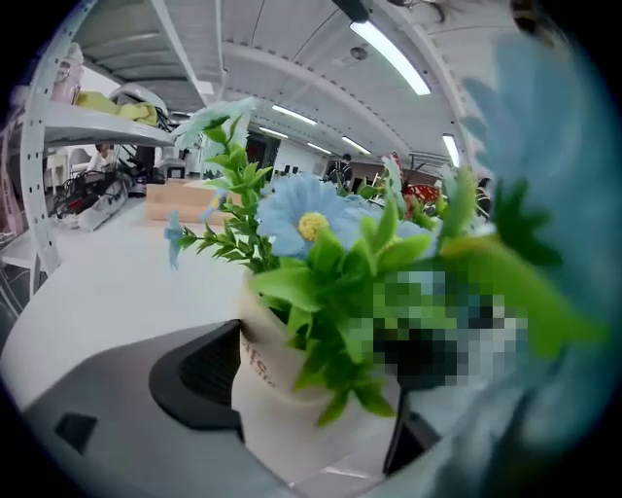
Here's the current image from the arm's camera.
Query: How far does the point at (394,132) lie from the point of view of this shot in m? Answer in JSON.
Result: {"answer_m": 2.97}
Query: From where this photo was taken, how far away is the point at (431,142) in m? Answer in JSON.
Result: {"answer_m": 2.50}
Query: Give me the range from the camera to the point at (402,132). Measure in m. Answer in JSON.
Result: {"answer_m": 2.79}
